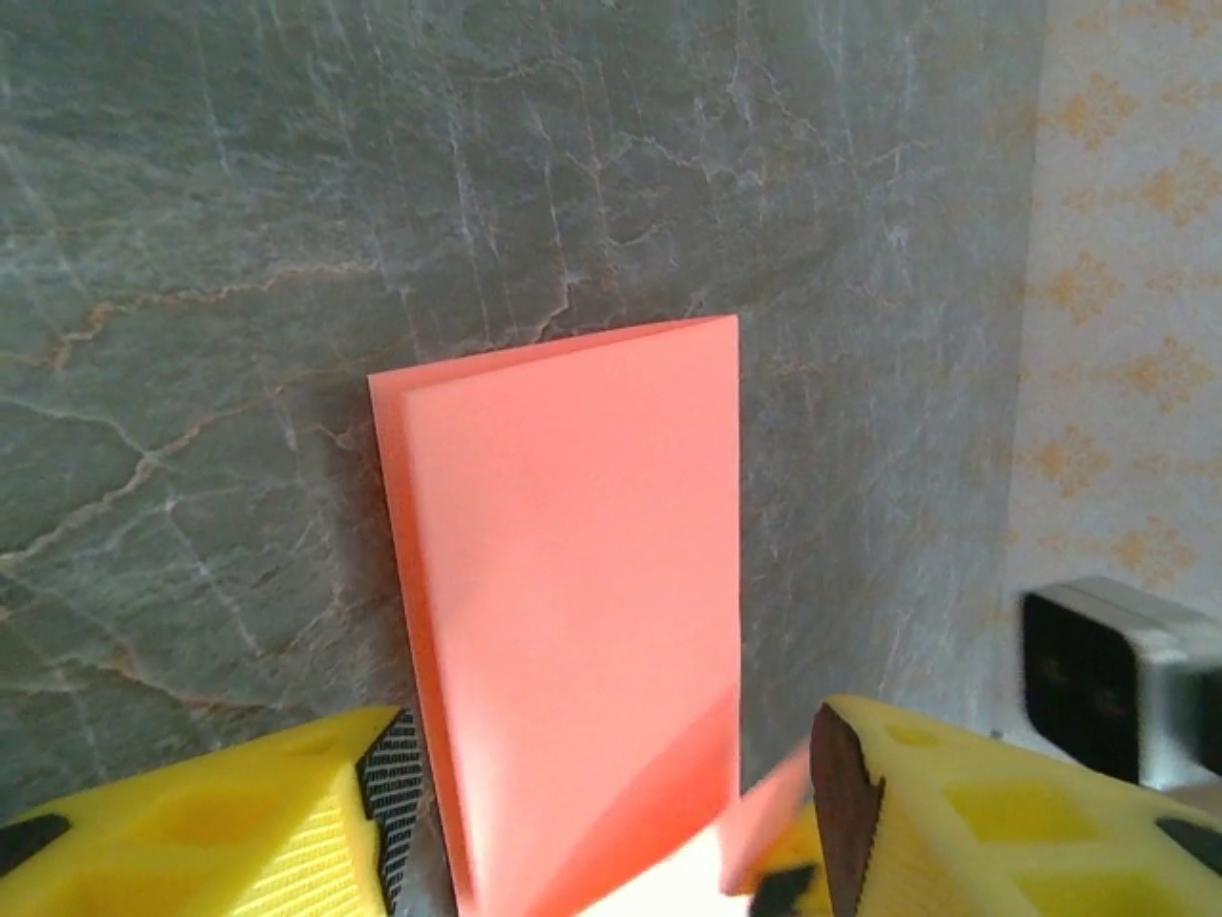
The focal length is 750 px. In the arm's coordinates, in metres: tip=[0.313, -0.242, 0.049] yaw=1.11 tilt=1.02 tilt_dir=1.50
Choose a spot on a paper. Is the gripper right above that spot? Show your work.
Paper: pixel (562, 476)
Spot straight below the gripper: (449, 686)
Gap right in the image ≈ 0.024 m
Gap up in the image ≈ 0.028 m
Image right, in the arm's axes = (cos(yaw), sin(yaw)) = (cos(1.11), sin(1.11)) = (0.445, 0.896)
Image up, in the arm's axes = (-sin(yaw), cos(yaw)) = (-0.896, 0.445)
Move = gap right × image right + gap up × image up = 0.024 × (0.445, 0.896) + 0.028 × (-0.896, 0.445) = (-0.014, 0.034) m
New position = tip + move = (0.313, -0.242) + (-0.014, 0.034) = (0.299, -0.208) m
Length of the move = √((-0.014)² + 0.034²) = 0.037 m
Lined up (within 0.02 m)? 0.037 ≥ 0.02, so no
